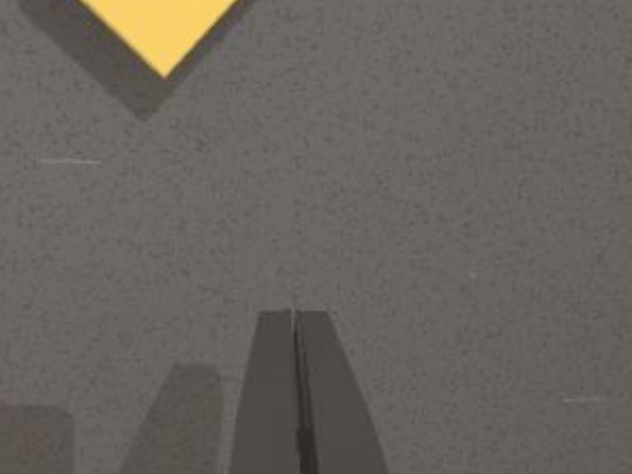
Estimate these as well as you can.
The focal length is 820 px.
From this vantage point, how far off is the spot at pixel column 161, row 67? about 0.172 m
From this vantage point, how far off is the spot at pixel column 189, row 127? about 0.201 m
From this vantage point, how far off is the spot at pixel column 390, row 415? about 0.245 m
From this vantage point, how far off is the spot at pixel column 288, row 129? about 0.209 m
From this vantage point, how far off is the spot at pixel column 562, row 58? about 0.228 m
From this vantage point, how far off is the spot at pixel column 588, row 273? about 0.252 m
